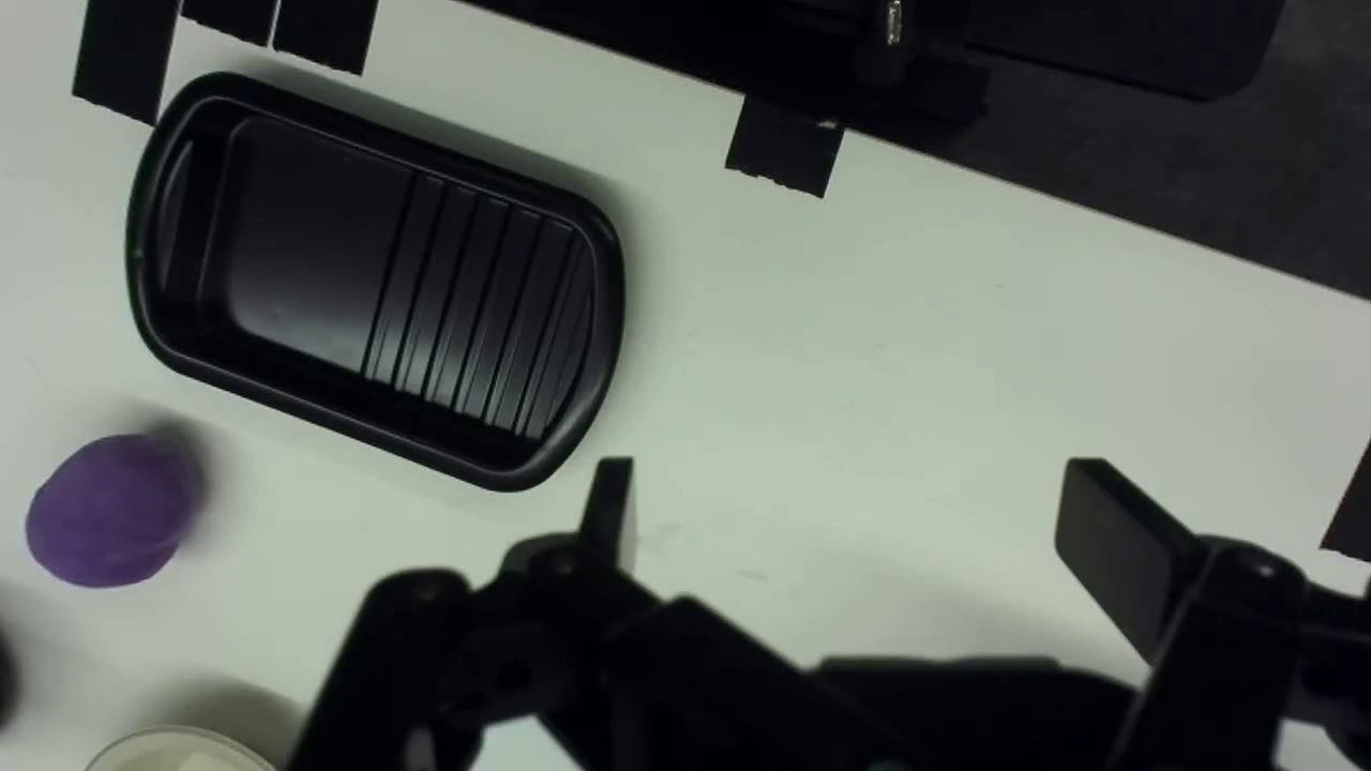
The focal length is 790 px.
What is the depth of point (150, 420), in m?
0.446
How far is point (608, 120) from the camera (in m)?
0.385
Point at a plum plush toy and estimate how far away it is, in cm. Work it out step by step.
Pixel: (116, 504)
Edges: (63, 463), (170, 558)
Apparent size = sqrt((170 - 63)**2 + (558 - 463)**2) = 143 px
True size ~ 7.2 cm
Distance = focal length * true size / apparent size = 790 * 7.2 / 143 = 39.8 cm
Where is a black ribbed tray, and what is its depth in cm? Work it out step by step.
Pixel: (378, 285)
Edges: (133, 199), (612, 370)
Apparent size = sqrt((612 - 133)**2 + (370 - 199)**2) = 509 px
True size ~ 25.8 cm
Distance = focal length * true size / apparent size = 790 * 25.8 / 509 = 40.0 cm
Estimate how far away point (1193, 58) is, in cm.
35.1
